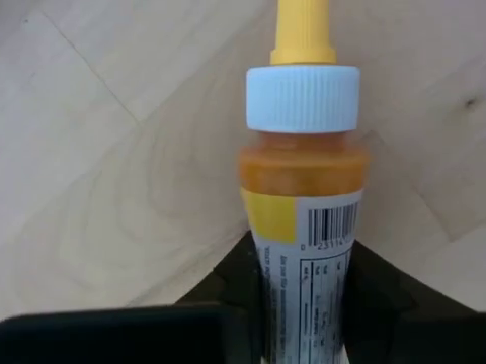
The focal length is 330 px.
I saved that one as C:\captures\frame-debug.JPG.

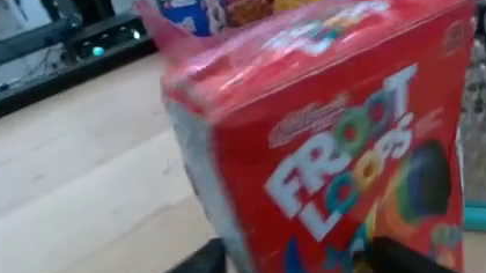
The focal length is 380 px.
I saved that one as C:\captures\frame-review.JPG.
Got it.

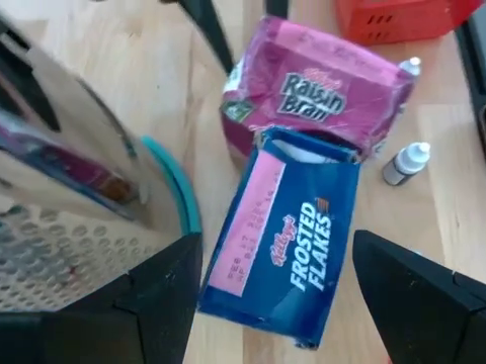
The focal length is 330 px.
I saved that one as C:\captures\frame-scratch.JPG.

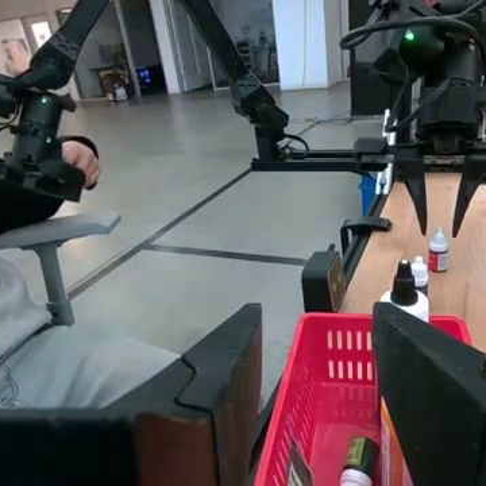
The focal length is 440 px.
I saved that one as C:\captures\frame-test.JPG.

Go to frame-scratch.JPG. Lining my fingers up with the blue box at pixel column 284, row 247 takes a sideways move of 0.3 cm to the right.
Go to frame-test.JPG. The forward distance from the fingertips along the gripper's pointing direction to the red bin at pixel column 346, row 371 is 17.6 cm.
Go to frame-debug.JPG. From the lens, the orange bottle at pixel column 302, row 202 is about 6.6 cm away.
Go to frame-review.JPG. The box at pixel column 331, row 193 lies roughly 2.5 cm from the fingertips.
